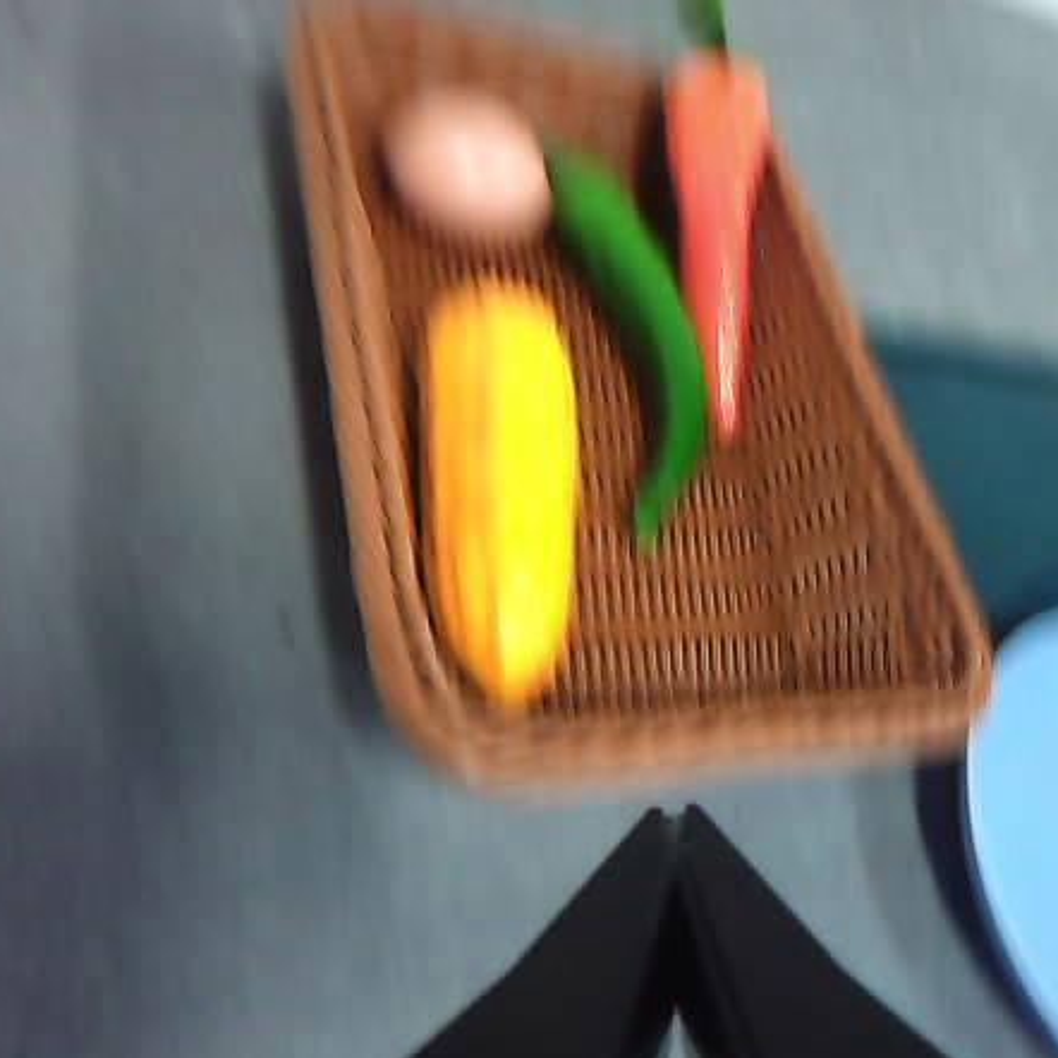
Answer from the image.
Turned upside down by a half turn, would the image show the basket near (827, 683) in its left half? Yes.
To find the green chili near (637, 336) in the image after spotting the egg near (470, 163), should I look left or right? Right.
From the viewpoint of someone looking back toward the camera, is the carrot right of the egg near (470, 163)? No.
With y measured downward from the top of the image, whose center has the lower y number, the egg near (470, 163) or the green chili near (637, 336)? The egg.
